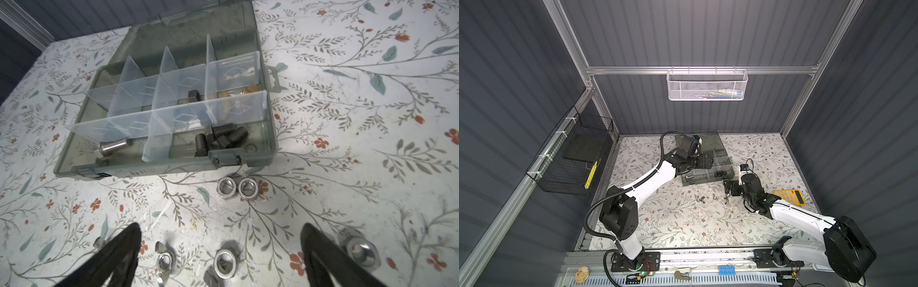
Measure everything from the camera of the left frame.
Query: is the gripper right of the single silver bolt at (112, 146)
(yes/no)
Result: Yes
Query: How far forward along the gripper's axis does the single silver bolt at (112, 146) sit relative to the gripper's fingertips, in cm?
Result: About 16.7 cm
